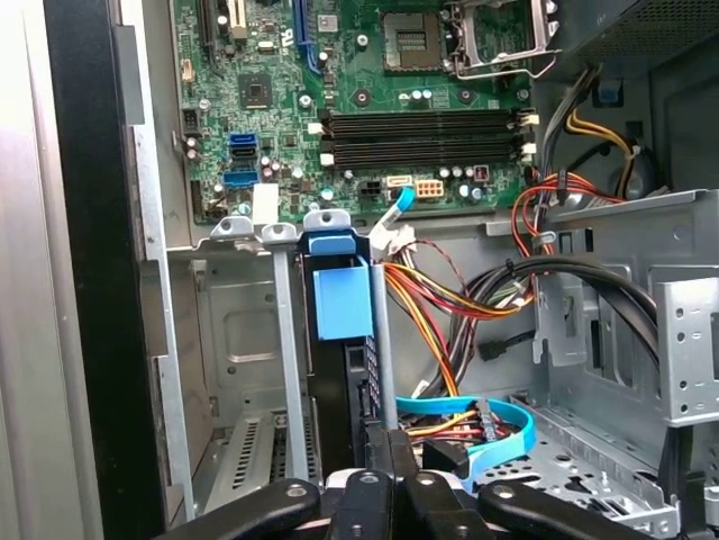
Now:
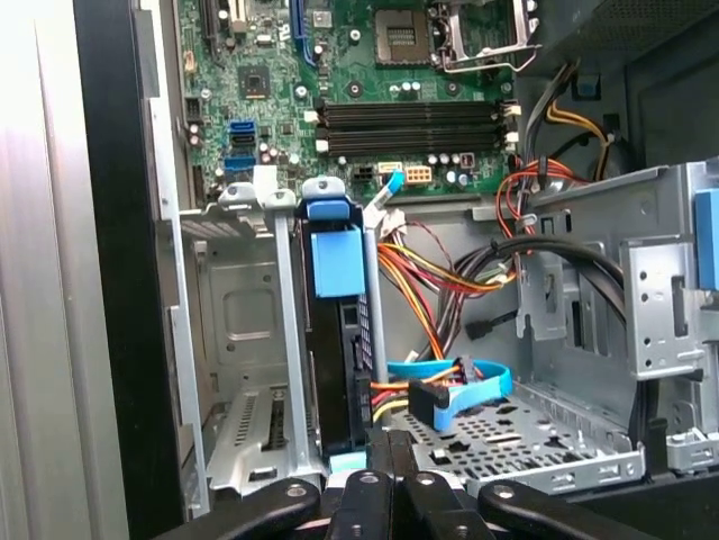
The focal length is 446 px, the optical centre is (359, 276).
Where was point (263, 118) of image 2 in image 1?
[265, 129]
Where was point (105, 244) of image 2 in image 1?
[83, 290]
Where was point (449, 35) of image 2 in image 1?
[463, 39]
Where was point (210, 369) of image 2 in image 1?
[210, 393]
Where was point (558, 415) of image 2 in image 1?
[579, 450]
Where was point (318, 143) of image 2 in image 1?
[323, 156]
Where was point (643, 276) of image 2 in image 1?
[679, 313]
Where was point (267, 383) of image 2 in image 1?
[270, 407]
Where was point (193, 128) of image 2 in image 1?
[191, 142]
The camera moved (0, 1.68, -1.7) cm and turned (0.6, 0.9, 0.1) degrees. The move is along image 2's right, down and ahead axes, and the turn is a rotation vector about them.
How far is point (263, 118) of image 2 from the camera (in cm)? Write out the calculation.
In image 1: (265, 129)
Lens distortion: small
With the camera's turn undone = (265, 129) rotated by (-0.6, -0.9, -0.1) degrees = (258, 134)
Parallax in y = 134 - 118 = 16 px
Pixels from centre = 134 - 276 = -142 px
Depth = (focal length × move down - pixels from centre × move ahead) / parallax = (446 × 1.68 - (-142) × (-1.7)) / 16 = (749.28 - 241.4) / 16 = 507.88 / 16 = 31.7 cm
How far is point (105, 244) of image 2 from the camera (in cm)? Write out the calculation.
In image 1: (83, 290)
Lens distortion: small
With the camera's turn undone = (83, 290) rotated by (-0.6, -0.9, -0.1) degrees = (73, 295)
Parallax in y = 295 - 244 = 51 px
Pixels from centre = 295 - 276 = 19 px
Depth = (focal length × move down - pixels from centre × move ahead) / parallax = (446 × 1.68 - 19 × (-1.7)) / 51 = (749.28 - (-32.3)) / 51 = 781.58 / 51 = 15.3 cm
